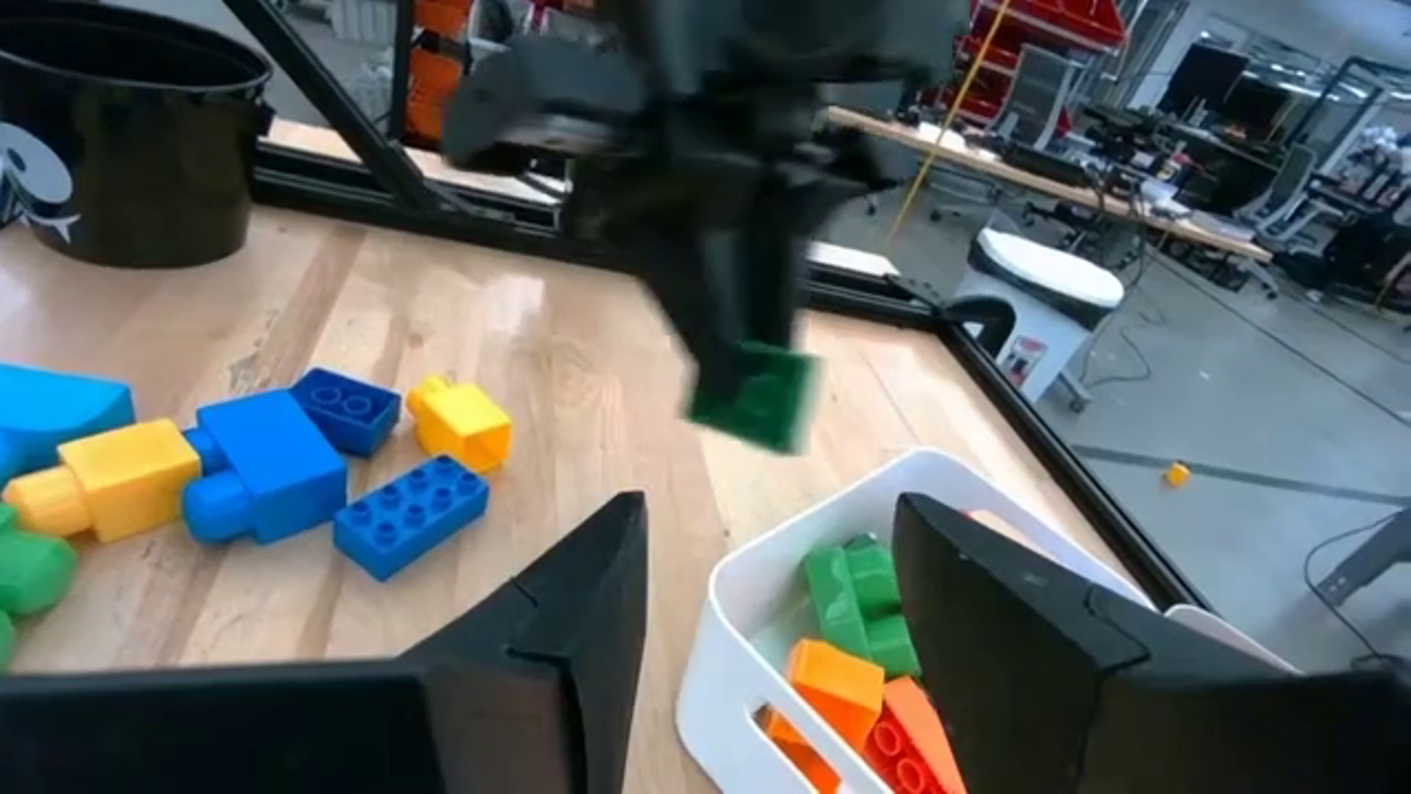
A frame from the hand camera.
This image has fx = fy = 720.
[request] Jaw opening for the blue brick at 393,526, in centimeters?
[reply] My estimate is 3.4 cm.
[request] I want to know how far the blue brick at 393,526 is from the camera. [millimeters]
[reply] Estimated at 309 mm.
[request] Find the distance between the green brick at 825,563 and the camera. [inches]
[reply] Estimated at 12.9 in.
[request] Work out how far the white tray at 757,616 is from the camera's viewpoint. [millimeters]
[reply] About 330 mm from the camera.
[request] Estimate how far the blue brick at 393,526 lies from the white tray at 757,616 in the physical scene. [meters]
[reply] Around 0.167 m, point to point.
